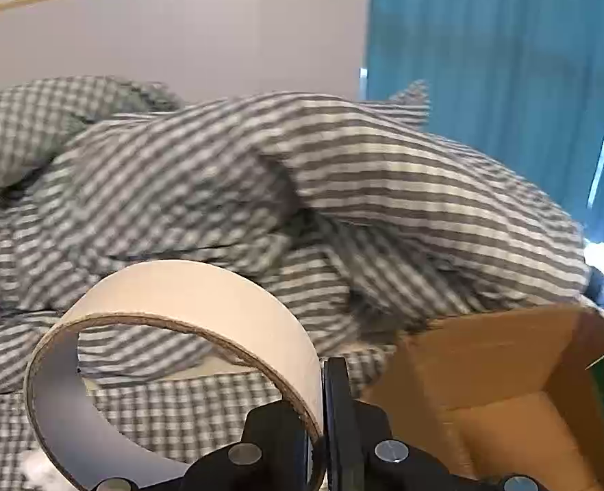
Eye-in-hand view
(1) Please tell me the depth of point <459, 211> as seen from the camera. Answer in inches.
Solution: 15.8 in from the camera.
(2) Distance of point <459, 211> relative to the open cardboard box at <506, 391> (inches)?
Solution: Roughly 9.8 in.
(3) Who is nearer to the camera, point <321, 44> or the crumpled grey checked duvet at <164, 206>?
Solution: The closer one is the crumpled grey checked duvet at <164, 206>.
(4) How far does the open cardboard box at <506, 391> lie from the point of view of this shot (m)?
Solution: Approximately 0.468 m.
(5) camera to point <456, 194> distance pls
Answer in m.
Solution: Looks like 0.404 m.
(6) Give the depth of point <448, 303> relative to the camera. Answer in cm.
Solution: Approximately 45.8 cm.
